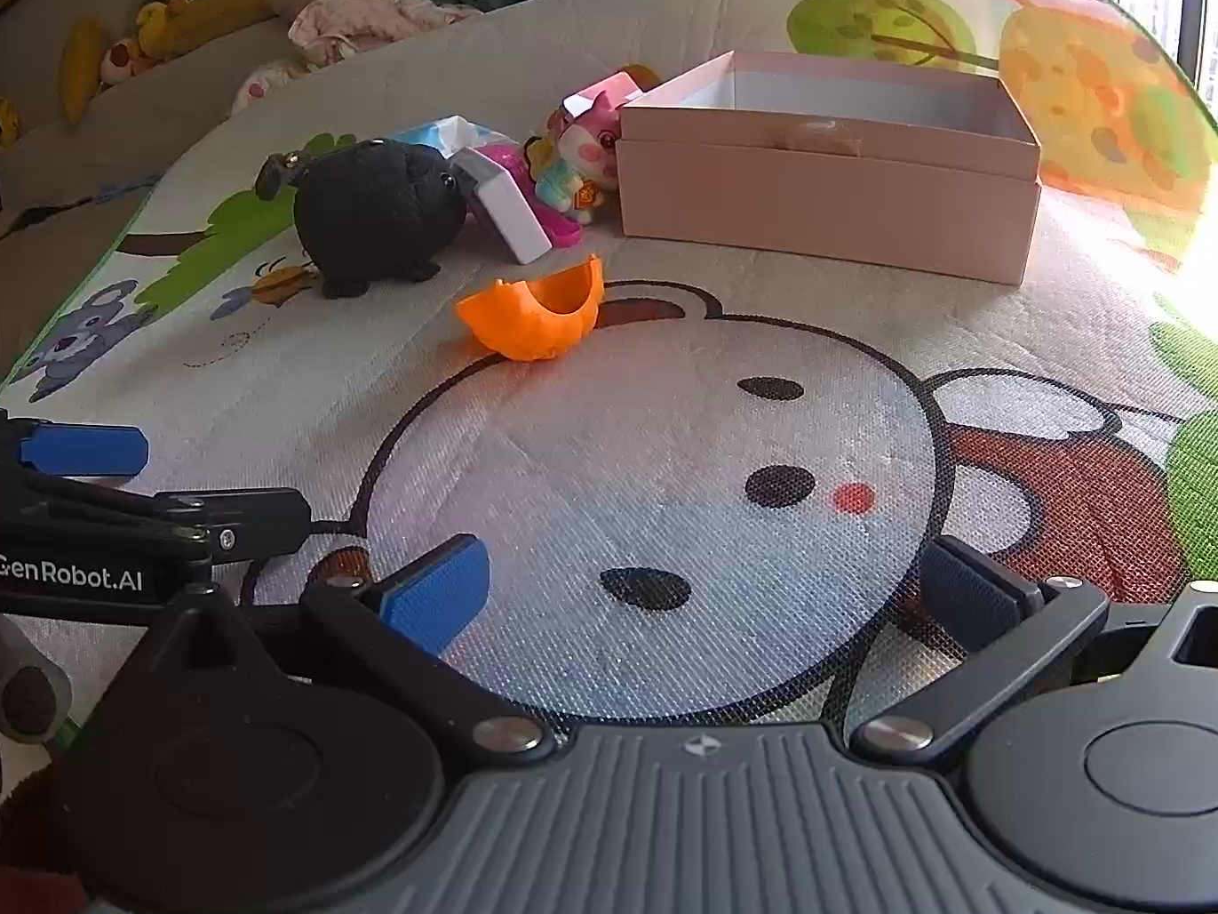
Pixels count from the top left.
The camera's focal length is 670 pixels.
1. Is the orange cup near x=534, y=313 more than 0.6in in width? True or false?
True
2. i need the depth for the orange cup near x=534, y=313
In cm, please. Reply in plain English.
The depth of the orange cup near x=534, y=313 is 22.3cm.
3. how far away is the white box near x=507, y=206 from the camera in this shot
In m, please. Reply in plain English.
From the lens, the white box near x=507, y=206 is about 0.295m away.
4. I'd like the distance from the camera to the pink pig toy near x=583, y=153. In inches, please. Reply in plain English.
The pink pig toy near x=583, y=153 appears at a camera distance of 12.6in.
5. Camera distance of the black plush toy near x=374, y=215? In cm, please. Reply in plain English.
The black plush toy near x=374, y=215 lies at roughly 28.0cm from the camera.
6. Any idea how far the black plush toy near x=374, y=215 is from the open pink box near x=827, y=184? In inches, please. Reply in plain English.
Between the black plush toy near x=374, y=215 and the open pink box near x=827, y=184, the distance is 8.3in.
